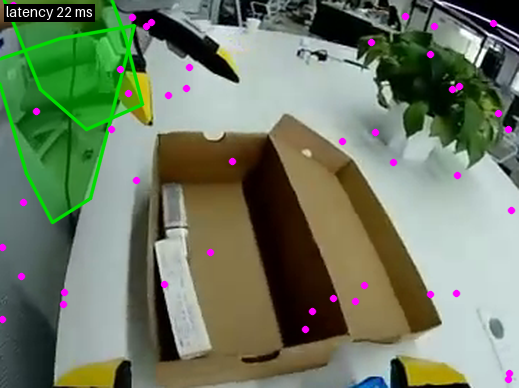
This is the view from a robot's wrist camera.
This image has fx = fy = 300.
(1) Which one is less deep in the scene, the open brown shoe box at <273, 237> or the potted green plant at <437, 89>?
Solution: the open brown shoe box
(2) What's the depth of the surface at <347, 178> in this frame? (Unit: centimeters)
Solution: 46.9 cm
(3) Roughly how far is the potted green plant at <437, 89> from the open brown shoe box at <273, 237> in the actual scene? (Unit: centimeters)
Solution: 44.2 cm
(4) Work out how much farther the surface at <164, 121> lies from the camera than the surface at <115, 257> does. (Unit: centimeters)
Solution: 24.4 cm
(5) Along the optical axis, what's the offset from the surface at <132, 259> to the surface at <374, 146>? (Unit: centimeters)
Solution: 32.6 cm
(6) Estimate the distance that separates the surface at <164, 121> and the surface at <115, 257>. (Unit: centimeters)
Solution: 32.8 cm
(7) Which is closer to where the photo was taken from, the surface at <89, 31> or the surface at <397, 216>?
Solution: the surface at <89, 31>
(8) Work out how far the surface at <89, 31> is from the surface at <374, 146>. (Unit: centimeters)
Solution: 59.8 cm
